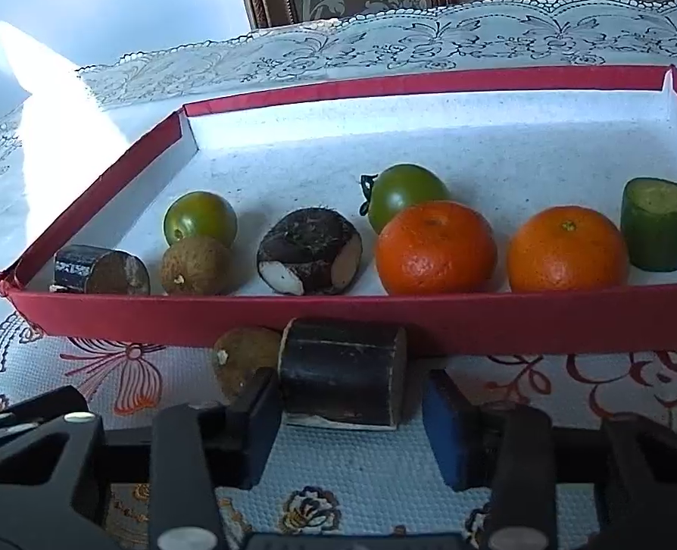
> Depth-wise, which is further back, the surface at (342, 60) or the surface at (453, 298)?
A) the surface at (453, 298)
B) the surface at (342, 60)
B
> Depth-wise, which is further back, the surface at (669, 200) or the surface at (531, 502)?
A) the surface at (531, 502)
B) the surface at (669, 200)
B
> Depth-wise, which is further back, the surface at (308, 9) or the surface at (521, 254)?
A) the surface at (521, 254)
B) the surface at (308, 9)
B
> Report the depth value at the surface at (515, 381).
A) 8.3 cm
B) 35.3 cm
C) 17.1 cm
C
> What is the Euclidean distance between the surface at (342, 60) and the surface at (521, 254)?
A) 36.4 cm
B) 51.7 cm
A
